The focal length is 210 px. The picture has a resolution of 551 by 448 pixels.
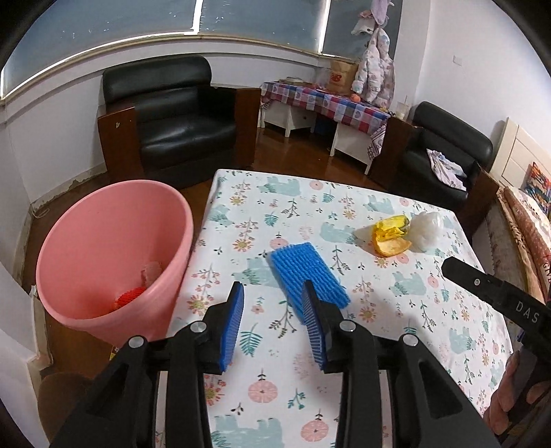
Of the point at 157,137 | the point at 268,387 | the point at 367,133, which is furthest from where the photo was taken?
the point at 367,133

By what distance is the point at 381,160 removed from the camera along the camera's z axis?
53.13 inches

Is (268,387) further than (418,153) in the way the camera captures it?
No

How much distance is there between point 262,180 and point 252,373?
0.28 metres

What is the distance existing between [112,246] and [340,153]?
1940mm

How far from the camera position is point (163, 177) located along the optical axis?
96.5 centimetres

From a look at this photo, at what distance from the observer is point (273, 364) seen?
0.16 meters

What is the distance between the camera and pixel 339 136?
1598 mm

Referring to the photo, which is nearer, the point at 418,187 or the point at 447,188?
the point at 447,188

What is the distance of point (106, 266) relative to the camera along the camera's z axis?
0.28m

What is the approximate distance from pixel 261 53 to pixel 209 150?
133.8 cm

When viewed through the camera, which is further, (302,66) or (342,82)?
(302,66)

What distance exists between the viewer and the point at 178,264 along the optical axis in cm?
17.9

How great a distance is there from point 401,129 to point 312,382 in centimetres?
152.7

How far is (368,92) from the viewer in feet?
4.76

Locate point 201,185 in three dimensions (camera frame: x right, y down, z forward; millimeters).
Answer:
(-425, -288, 1178)

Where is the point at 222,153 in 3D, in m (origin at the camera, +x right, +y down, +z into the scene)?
(-0.301, -0.469, 1.155)

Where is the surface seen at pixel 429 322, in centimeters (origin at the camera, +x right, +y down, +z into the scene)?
(19.2, 10.9, 19.3)

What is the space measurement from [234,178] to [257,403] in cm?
31.0

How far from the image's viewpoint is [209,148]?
1.05 metres

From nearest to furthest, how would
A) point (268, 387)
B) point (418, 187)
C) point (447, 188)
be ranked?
point (268, 387) → point (447, 188) → point (418, 187)

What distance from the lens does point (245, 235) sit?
0.863 ft

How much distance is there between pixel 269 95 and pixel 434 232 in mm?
2112
